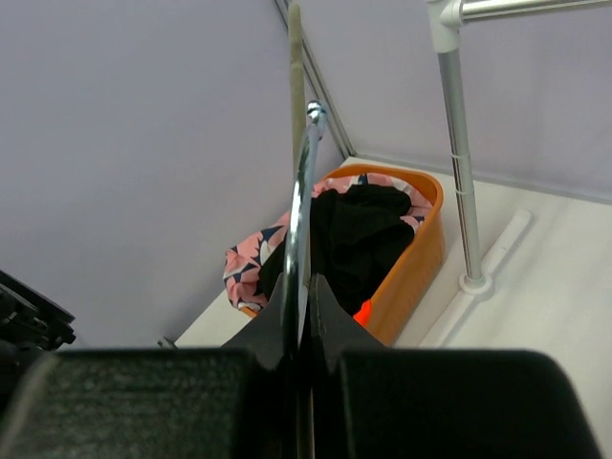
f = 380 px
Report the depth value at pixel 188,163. 83.2 centimetres
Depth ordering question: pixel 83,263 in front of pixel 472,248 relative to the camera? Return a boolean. false
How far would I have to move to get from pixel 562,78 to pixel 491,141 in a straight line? 19.1 centimetres
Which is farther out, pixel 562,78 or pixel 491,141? pixel 491,141
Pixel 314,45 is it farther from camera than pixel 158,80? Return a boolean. true
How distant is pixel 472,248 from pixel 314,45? 62.9 centimetres
